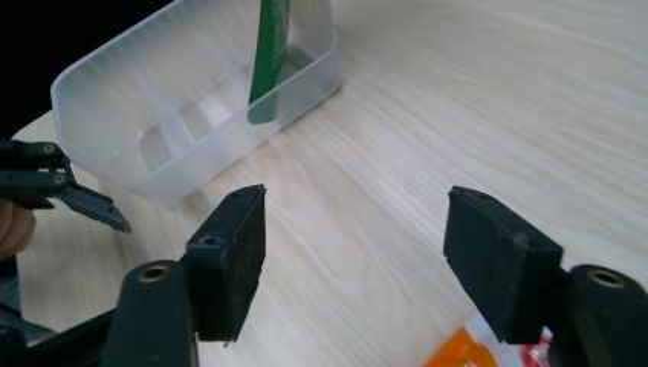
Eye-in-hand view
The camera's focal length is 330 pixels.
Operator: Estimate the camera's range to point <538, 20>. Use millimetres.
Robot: 305 millimetres.
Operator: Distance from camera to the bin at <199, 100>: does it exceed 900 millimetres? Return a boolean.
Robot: False
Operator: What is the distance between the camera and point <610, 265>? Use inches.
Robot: 7.5 inches.
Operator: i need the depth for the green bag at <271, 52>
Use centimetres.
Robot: 25.5 centimetres.
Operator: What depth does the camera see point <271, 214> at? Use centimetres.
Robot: 27.4 centimetres.
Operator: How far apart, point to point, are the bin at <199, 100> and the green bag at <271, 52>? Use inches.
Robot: 6.4 inches.
